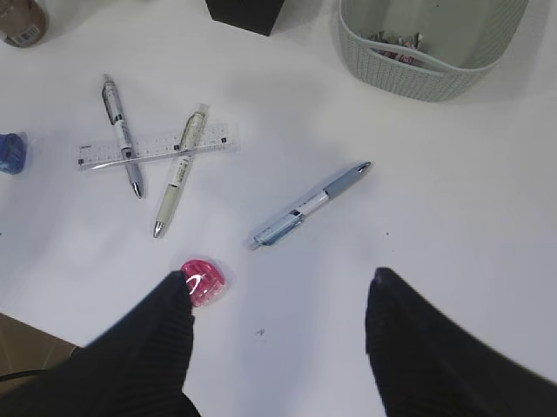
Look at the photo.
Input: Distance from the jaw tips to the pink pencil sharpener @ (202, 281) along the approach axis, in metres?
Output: Something like 0.230 m.
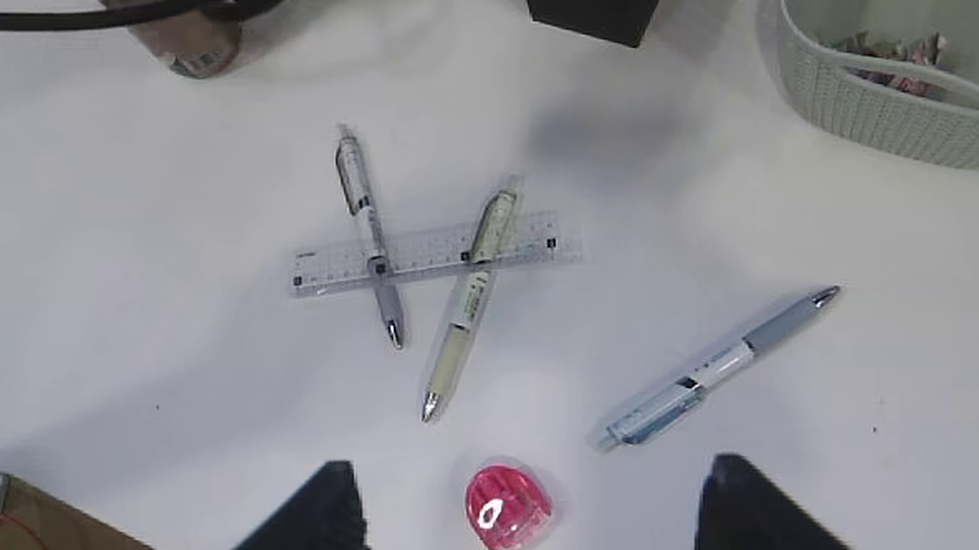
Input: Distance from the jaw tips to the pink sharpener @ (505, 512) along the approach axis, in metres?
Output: Something like 0.227 m.
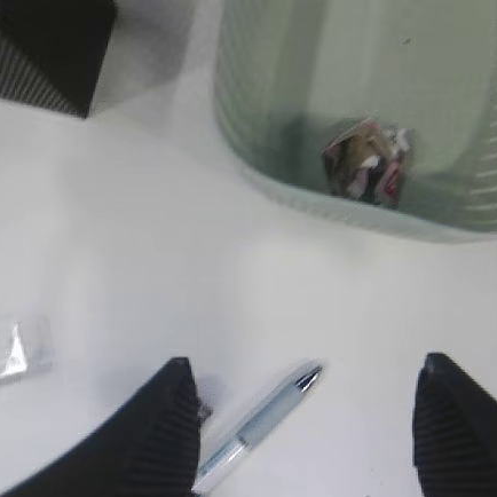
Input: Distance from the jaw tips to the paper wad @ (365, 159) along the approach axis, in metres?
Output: Something like 0.184 m.
